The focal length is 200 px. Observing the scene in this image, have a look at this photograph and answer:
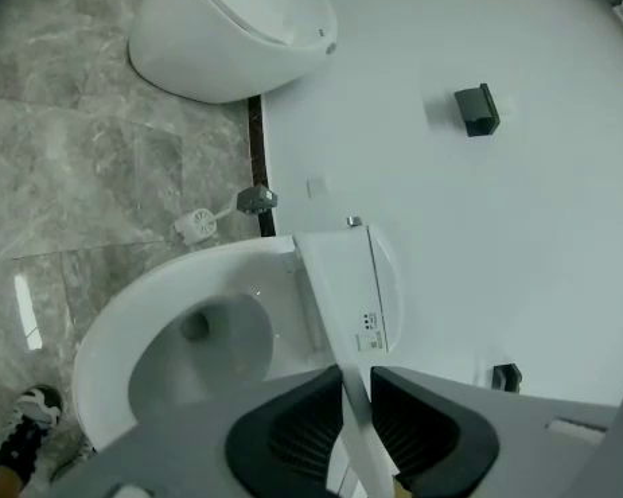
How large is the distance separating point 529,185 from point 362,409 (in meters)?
0.98

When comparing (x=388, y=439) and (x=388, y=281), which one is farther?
(x=388, y=281)

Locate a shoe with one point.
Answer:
[23,420]

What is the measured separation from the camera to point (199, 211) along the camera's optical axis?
2.214ft

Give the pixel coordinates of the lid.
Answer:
(347, 372)

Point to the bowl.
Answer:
[195,331]

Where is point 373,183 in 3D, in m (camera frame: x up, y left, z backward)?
(0.278, -0.249, -0.806)

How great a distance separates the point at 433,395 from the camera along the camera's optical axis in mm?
55

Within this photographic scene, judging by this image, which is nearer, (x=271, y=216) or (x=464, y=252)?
(x=464, y=252)

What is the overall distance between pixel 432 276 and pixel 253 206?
67.7 cm

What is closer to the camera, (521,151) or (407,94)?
(521,151)

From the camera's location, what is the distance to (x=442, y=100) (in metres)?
0.66

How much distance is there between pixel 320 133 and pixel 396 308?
0.85 metres

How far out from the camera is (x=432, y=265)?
694 millimetres

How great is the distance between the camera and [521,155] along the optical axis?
20.15 inches

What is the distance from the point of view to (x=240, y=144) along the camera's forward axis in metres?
0.99

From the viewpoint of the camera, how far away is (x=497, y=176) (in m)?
0.57

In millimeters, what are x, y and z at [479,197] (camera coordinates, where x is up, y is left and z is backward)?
(219, -630, -606)

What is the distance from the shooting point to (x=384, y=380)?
7.9 cm

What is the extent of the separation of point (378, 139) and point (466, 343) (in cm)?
95.1
